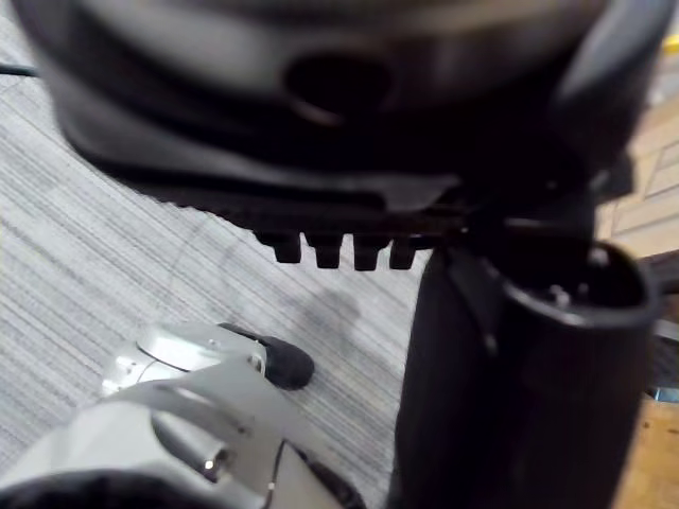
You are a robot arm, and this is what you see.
Operator: Could you figure out which of the point at [134, 282] and the point at [601, 224] is farther away?
Robot: The point at [601, 224]
Operator: Range to the point at [67, 267]?
Robot: 50.3 cm
Operator: How far away does the point at [66, 371] sit from the point where this was shot?
Robot: 49.2 cm
Operator: What's farther from the viewpoint: the point at [221, 237] or the point at [127, 433]?
Robot: The point at [221, 237]
Operator: Give the depth of the point at [120, 450] relative to the camera.
Robot: 6.2 cm
Operator: I need the actual distance from the point at [67, 267] to the point at [127, 433], not the on-screen one.
Robot: 59.8 cm
